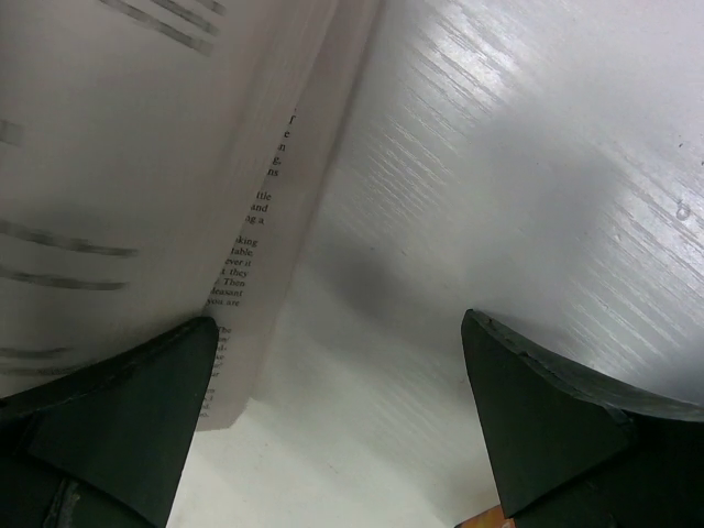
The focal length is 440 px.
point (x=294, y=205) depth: 15.4 centimetres
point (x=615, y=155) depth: 11.9 centimetres
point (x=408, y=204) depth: 14.5 centimetres
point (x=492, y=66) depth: 12.4 centimetres
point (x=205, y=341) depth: 13.8 centimetres
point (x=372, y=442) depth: 18.1 centimetres
